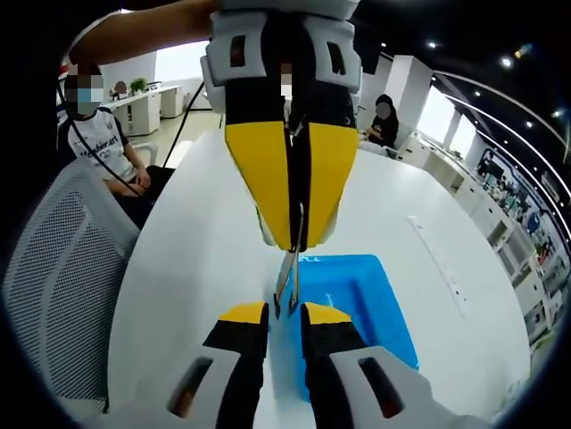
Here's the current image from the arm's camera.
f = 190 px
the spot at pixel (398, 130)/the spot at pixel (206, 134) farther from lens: spot at pixel (398, 130)
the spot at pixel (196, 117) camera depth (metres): 3.12
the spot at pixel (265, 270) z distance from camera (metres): 0.24
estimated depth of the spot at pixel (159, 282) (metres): 0.19
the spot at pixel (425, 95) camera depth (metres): 2.71
